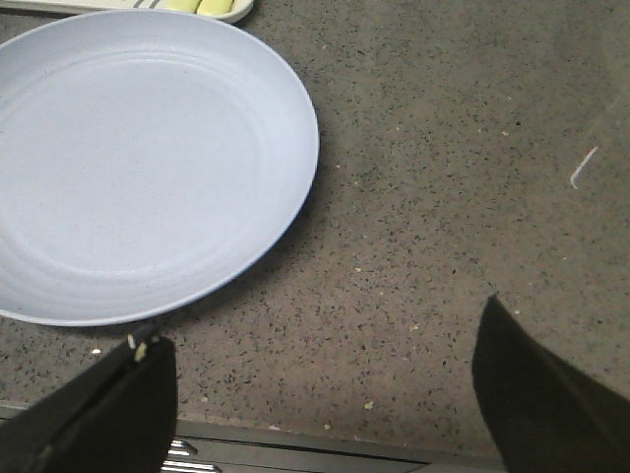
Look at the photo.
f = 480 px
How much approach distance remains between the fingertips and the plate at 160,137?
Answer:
~21.3 centimeters
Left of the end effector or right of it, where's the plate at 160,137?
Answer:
Left
